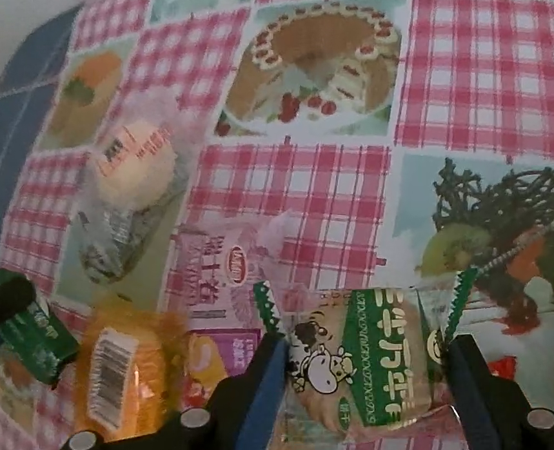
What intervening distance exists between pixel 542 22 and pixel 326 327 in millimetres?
226

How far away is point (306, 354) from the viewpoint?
0.363 ft

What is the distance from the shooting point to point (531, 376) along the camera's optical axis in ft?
0.45

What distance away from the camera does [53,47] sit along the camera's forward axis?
1.488 ft

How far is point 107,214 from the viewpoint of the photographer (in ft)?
0.76

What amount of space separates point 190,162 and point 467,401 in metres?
0.22

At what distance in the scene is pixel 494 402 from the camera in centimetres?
7.0

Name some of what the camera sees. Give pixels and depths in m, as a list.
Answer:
- orange pack [121, 377]: 0.172 m
- pink pack [215, 280]: 0.176 m
- cartoon cow [325, 371]: 0.108 m

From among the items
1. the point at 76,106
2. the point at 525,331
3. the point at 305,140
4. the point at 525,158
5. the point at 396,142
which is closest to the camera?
the point at 525,331

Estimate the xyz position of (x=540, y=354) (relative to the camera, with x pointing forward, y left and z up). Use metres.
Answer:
(0.140, -0.113, -0.058)

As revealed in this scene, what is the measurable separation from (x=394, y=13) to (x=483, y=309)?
19.3 cm

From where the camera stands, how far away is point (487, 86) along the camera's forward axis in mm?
188

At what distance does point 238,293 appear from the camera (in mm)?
171

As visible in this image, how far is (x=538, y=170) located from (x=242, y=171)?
0.539ft

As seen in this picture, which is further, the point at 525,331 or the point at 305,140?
the point at 305,140

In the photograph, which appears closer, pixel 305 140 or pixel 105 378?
pixel 105 378

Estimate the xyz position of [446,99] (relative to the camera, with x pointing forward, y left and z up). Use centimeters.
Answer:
(19.5, -9.0, 7.0)

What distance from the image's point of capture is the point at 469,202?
175mm
